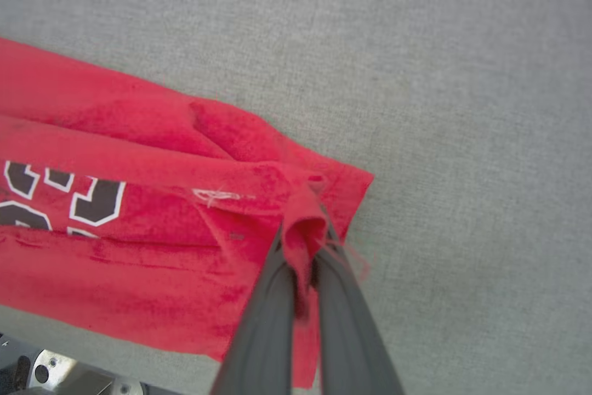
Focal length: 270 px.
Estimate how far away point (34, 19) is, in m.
0.163
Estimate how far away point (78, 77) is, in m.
0.156
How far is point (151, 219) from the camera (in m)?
0.159
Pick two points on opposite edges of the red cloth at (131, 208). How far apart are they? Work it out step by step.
Physical size ≈ 15.5 cm
Edge pixels: (95, 331), (166, 89)
Size in the image = √((166 − 95)² + (331 − 89)²) = 252 px
